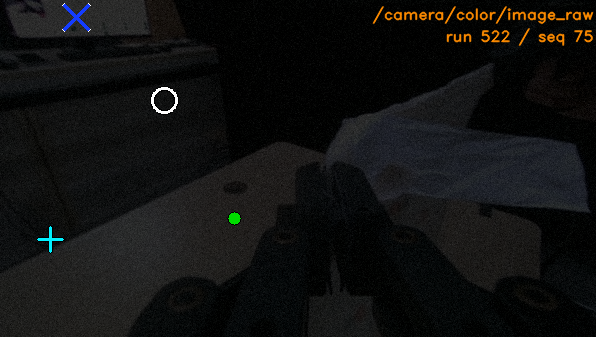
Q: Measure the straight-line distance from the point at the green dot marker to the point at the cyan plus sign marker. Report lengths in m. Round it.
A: 1.3 m.
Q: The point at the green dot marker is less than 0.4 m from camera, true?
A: No.
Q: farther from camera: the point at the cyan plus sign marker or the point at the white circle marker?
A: The point at the white circle marker.
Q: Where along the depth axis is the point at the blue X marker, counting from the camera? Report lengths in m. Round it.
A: 1.2 m.
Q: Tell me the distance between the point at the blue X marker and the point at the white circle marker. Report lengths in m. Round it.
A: 0.5 m.
